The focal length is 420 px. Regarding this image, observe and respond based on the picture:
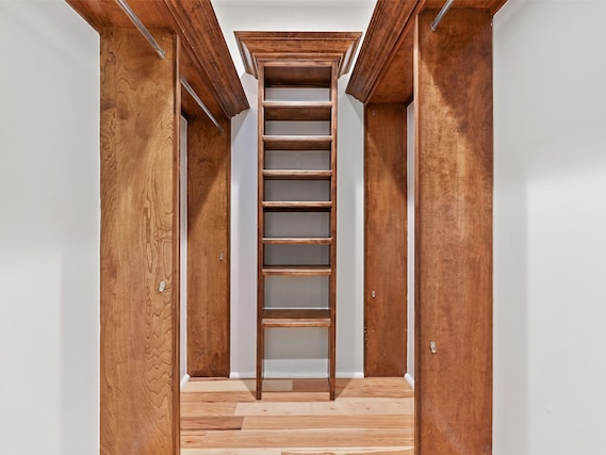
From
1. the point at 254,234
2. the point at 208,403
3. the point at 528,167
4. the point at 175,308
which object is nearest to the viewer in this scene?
the point at 528,167

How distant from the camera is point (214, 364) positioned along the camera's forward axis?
322 cm

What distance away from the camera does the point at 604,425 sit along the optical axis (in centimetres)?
106

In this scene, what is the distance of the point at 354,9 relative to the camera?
2.99 metres

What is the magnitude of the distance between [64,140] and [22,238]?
0.37 metres

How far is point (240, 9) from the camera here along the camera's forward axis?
119 inches

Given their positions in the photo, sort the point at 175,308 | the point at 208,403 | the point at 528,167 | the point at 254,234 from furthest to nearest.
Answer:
the point at 254,234 > the point at 208,403 > the point at 175,308 > the point at 528,167

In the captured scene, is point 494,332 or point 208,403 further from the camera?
point 208,403

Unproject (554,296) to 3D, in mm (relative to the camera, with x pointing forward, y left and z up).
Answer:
(1265, -741, -204)

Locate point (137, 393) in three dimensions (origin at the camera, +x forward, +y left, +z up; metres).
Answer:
(1.60, 0.63, -0.63)

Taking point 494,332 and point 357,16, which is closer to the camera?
point 494,332

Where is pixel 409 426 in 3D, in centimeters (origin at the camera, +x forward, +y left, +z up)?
(244, -61, -114)

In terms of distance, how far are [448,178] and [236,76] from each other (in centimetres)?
156

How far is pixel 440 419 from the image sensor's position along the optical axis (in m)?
1.60

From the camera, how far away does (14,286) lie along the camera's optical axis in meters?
1.12

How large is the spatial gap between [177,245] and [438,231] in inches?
39.6

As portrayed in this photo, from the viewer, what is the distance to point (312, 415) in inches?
103

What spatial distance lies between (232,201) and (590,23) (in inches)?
99.5

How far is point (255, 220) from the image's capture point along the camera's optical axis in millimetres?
3266

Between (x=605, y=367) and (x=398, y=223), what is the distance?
2.16 metres

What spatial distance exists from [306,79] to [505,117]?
1864 millimetres

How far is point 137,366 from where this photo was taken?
5.26 feet

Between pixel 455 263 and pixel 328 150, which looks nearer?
pixel 455 263
